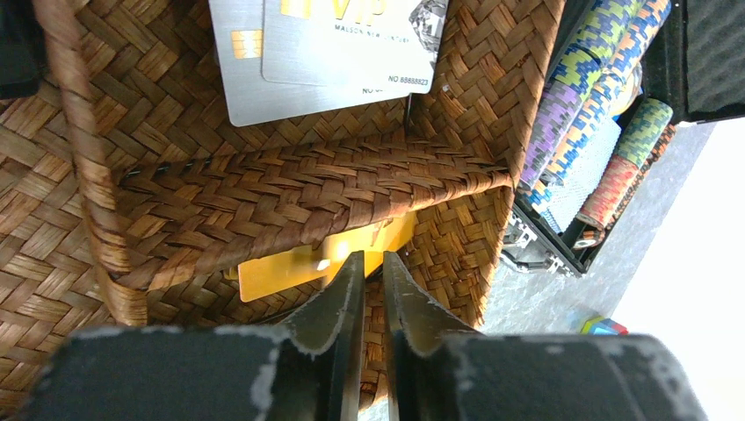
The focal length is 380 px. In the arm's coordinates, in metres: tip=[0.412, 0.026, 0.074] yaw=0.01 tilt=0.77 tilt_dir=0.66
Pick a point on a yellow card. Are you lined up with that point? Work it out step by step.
Yellow card: at (291, 268)
Going straight down, the gripper lands at: (297, 205)
Gap right in the picture ~ -0.018 m
Gap up in the picture ~ -0.017 m
Picture right, in the arm's axes = (cos(yaw), sin(yaw)) = (cos(0.01), sin(0.01)) = (1.000, 0.010)
Picture up, in the arm's axes = (-sin(yaw), cos(yaw)) = (-0.010, 1.000)
Move = gap right * picture right + gap up * picture up = -0.018 * (1.000, 0.010) + (-0.017) * (-0.010, 1.000) = (-0.018, -0.017) m
New position = tip + move = (0.412, 0.026) + (-0.018, -0.017) = (0.394, 0.009) m
Distance to move = sqrt((-0.018)**2 + (-0.017)**2) = 0.025 m
Lined up (within 0.02 m)? 0.025 >= 0.02, so no
